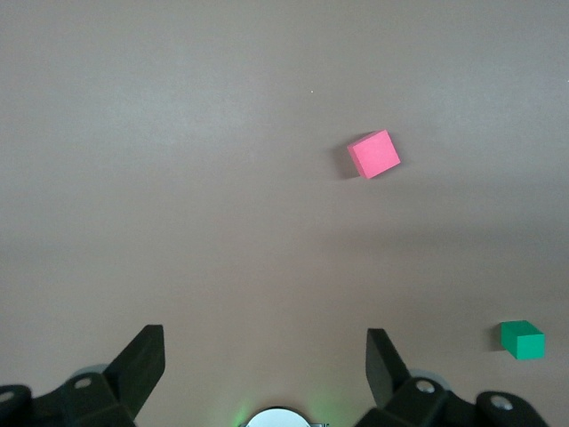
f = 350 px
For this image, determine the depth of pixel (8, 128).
around 616 mm
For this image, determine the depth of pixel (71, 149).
around 621 mm
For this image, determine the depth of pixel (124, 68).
around 590 mm
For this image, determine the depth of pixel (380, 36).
around 571 mm
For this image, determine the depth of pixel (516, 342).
around 630 mm
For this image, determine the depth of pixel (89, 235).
around 655 mm
